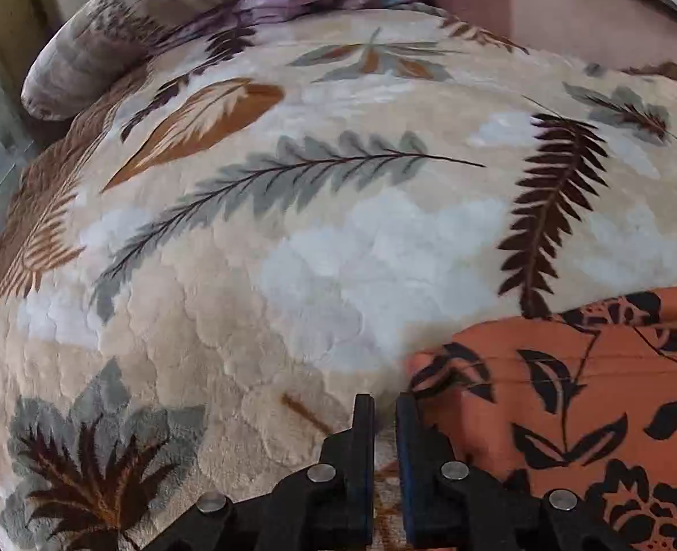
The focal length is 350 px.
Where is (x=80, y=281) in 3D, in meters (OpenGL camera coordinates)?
(-0.170, 0.002, -0.185)

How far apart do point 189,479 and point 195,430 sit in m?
0.020

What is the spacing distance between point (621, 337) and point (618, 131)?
0.782 feet

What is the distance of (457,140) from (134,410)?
0.238 meters

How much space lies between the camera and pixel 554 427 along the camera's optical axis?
8.1 centimetres

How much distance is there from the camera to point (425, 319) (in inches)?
5.52

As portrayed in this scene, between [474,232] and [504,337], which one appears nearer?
[504,337]

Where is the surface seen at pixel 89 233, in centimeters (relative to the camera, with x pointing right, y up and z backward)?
(-18.6, 3.6, -21.3)

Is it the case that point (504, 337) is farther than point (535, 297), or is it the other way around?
point (535, 297)

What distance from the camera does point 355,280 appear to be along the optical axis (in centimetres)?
15.5

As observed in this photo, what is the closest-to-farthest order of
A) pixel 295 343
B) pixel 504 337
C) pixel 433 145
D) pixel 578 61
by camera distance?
1. pixel 504 337
2. pixel 295 343
3. pixel 433 145
4. pixel 578 61

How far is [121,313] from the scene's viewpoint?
16.3 cm

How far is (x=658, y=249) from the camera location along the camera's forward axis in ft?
0.485

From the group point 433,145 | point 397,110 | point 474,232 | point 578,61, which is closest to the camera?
point 474,232

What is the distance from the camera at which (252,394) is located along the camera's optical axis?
128 mm

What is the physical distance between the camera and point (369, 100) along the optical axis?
24.5 cm

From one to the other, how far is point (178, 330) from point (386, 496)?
0.114m

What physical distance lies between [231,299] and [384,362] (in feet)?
0.247

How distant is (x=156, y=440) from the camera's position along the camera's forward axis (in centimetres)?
11.9

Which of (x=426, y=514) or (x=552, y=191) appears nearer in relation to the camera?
(x=426, y=514)

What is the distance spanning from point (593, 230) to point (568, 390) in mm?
122

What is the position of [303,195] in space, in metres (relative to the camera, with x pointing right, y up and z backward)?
(-0.020, 0.044, -0.191)

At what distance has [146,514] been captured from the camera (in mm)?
101
